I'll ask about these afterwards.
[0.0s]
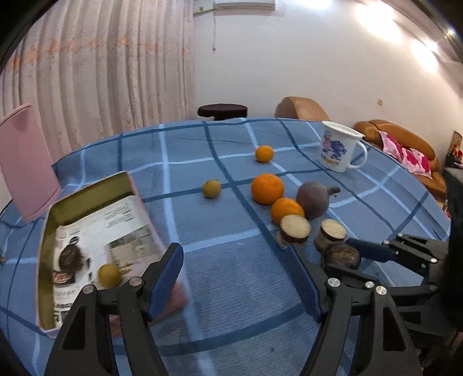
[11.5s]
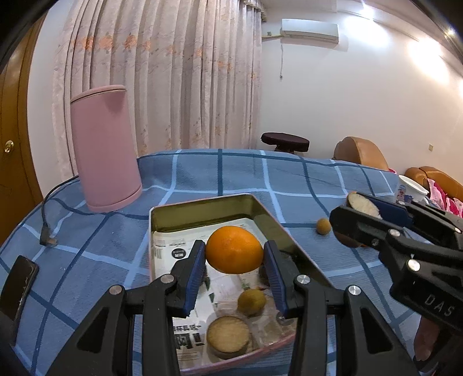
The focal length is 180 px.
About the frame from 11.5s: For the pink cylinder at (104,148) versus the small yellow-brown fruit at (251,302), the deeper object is the pink cylinder.
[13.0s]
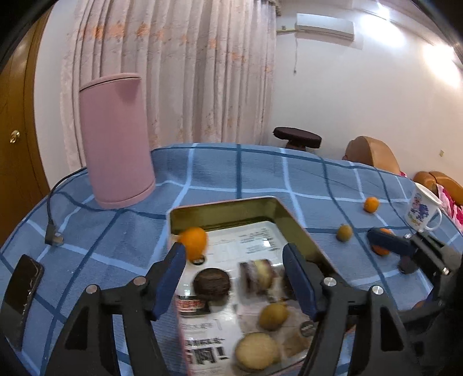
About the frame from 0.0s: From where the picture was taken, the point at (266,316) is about 128 mm away.
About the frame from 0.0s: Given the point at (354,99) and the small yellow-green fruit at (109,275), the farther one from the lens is the point at (354,99).
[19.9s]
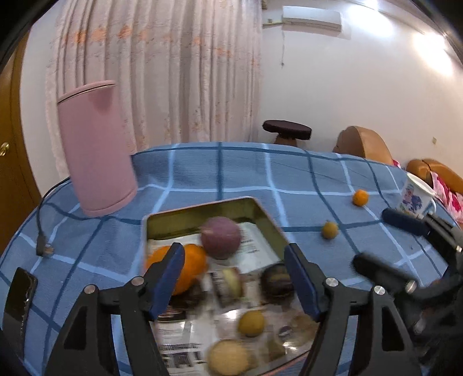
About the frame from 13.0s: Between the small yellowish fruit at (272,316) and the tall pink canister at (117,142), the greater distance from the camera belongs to the tall pink canister.
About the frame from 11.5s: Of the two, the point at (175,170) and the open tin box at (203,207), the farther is the point at (175,170).
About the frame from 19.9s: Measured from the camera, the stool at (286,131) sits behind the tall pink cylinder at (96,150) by 1677 mm.
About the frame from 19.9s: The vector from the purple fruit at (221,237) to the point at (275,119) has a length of 2575 mm.
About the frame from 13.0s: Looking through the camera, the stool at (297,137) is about 1881 mm away.
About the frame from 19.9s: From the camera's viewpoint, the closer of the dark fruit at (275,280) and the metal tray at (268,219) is the dark fruit.
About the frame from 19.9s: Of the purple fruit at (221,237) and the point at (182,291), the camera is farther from the purple fruit at (221,237).
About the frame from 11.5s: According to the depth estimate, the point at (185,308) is 64 mm from the camera.
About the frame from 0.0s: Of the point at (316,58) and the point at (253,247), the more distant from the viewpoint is the point at (316,58).
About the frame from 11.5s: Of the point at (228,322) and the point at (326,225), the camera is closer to the point at (228,322).
